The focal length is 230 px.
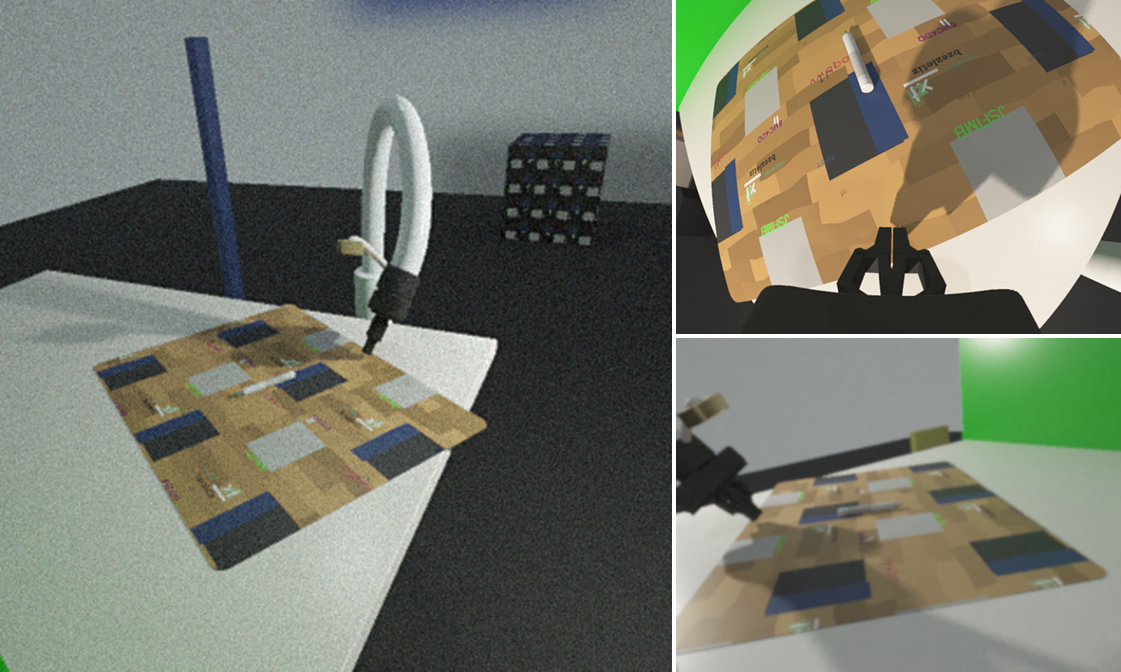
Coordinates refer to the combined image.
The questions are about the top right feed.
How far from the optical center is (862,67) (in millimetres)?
215

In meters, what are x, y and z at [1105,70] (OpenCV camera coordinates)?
(0.217, -0.102, 0.149)

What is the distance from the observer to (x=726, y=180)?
265 mm

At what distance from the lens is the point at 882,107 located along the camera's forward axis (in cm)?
21.0

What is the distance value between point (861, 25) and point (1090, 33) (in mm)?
287

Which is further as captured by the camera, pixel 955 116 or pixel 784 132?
pixel 784 132

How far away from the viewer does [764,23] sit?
35.5 cm

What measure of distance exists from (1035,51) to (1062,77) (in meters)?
0.039

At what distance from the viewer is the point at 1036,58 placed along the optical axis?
17.5 centimetres

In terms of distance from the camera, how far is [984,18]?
0.202 metres

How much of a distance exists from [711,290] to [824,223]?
2043mm

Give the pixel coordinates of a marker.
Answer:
(858, 63)

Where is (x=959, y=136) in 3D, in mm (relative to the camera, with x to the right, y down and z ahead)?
(51, -25, 182)

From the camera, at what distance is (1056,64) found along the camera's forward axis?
0.168 metres

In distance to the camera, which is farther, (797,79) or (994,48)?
(797,79)

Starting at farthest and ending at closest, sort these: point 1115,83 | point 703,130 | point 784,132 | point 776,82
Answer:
point 703,130 > point 776,82 > point 784,132 > point 1115,83

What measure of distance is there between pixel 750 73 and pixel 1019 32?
407 mm

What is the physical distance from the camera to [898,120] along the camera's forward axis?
20.2cm
